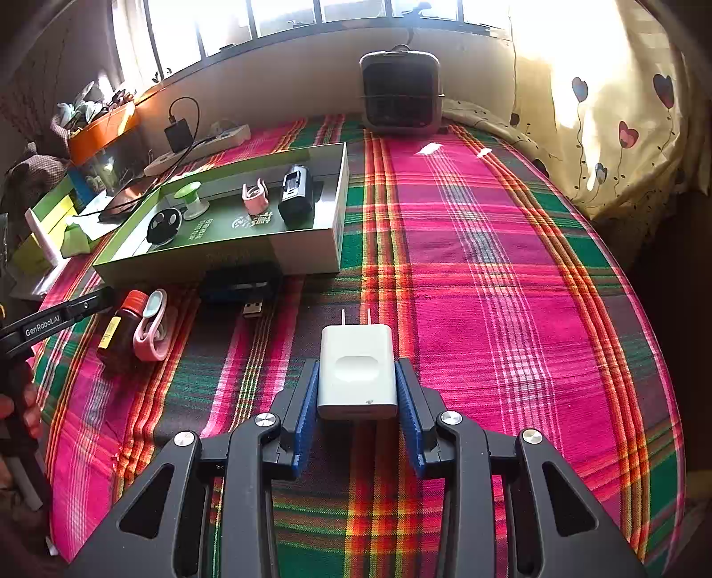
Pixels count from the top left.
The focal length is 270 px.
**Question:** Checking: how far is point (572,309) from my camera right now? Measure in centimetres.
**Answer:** About 14 centimetres

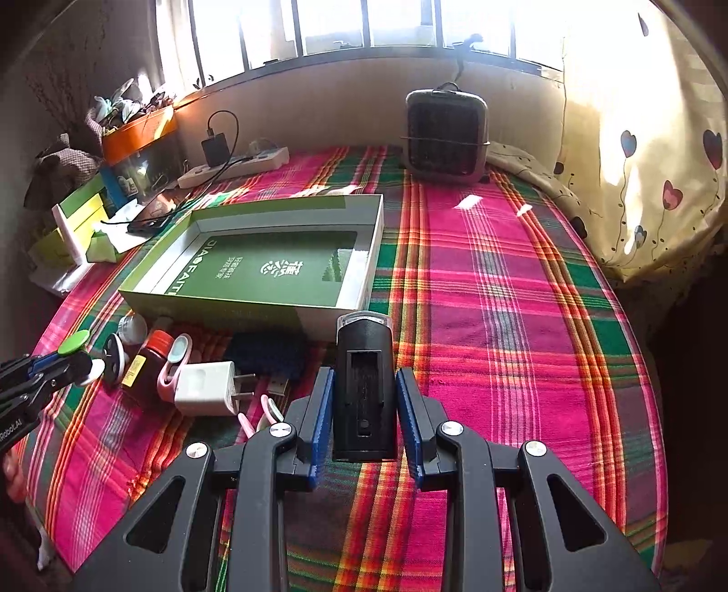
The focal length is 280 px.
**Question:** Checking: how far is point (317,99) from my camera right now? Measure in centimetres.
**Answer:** About 46 centimetres

